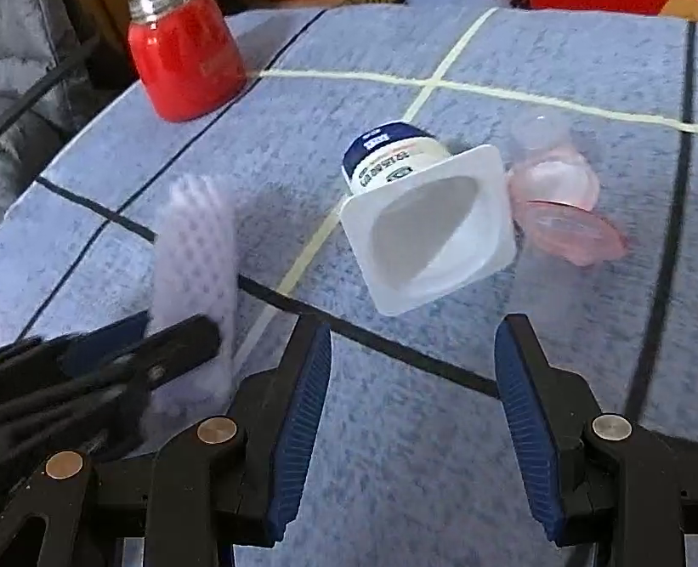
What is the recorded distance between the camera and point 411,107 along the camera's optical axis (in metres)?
0.296

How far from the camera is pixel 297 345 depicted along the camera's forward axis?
110 millimetres

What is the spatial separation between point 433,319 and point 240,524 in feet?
0.480

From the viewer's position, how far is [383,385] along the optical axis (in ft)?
0.648

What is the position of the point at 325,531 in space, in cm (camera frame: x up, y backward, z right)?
(-8.8, -16.9, -1.0)

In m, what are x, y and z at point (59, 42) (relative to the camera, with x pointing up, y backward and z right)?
(0.240, -0.456, -0.320)

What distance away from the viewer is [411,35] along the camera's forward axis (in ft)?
1.161

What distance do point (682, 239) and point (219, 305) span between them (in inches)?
7.79

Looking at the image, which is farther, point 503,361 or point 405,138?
point 405,138

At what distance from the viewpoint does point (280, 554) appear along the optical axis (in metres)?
0.168

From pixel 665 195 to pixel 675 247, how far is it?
0.031 metres

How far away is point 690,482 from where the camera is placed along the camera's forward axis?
67mm

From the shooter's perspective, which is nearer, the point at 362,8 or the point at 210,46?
the point at 210,46

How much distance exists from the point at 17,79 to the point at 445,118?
0.545 m

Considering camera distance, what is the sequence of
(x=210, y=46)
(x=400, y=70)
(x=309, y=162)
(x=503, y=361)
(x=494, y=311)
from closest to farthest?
(x=503, y=361) < (x=494, y=311) < (x=309, y=162) < (x=400, y=70) < (x=210, y=46)

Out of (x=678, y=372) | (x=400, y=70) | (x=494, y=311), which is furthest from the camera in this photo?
(x=400, y=70)

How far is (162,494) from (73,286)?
26.7cm

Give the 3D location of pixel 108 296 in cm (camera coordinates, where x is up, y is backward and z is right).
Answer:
(-1.1, -27.8, -13.8)

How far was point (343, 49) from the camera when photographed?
1.207ft

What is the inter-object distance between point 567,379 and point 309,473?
0.119 metres

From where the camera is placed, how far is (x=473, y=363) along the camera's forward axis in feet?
0.625

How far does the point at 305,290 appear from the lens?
0.777ft

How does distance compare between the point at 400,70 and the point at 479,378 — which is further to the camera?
the point at 400,70
